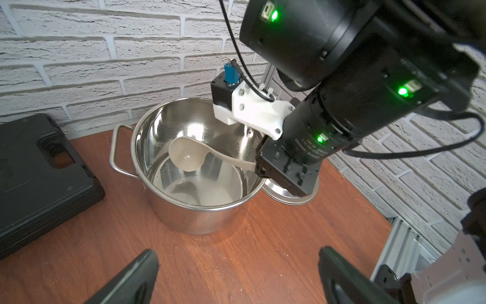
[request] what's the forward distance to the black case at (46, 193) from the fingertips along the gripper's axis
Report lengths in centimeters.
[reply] 18.0 cm
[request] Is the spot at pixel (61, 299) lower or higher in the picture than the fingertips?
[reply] lower
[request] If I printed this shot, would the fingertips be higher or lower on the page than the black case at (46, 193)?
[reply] lower
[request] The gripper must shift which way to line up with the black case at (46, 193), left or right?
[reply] left
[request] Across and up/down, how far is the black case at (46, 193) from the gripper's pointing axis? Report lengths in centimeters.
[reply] 34.2 cm left, 10.3 cm down
